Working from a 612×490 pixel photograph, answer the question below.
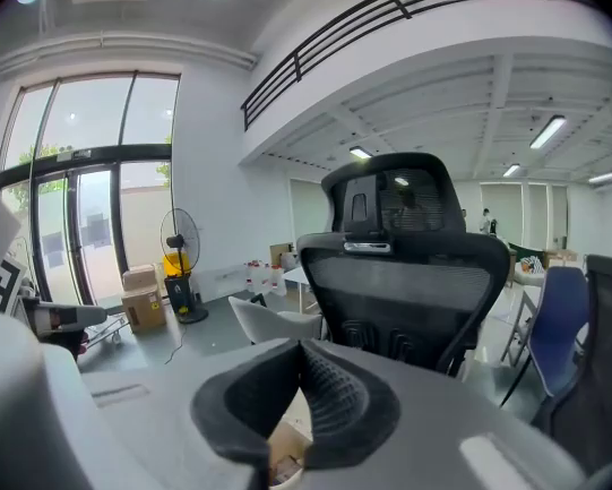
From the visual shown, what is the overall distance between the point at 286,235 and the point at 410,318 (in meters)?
3.617

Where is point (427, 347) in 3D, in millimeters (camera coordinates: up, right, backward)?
(-269, 325, -354)

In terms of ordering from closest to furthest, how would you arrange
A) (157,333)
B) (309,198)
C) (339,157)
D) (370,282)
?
1. (370,282)
2. (157,333)
3. (339,157)
4. (309,198)

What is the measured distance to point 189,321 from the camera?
70.86 inches

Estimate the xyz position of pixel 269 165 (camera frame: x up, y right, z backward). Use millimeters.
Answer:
(1750, -786, -3547)

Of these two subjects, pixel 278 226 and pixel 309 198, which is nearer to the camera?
pixel 278 226

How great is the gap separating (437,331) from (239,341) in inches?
67.47

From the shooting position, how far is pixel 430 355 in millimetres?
349

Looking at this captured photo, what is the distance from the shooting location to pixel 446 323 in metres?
0.292

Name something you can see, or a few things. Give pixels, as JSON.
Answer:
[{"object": "bin", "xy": [285, 470]}]

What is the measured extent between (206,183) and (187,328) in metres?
2.289

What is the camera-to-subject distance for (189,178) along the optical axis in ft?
7.901

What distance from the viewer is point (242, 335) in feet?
5.225

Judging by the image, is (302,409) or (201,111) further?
(201,111)

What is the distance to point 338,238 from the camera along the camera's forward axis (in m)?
0.372

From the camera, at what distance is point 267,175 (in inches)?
137.98

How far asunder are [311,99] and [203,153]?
208.8cm

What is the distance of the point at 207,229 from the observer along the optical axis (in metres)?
2.629
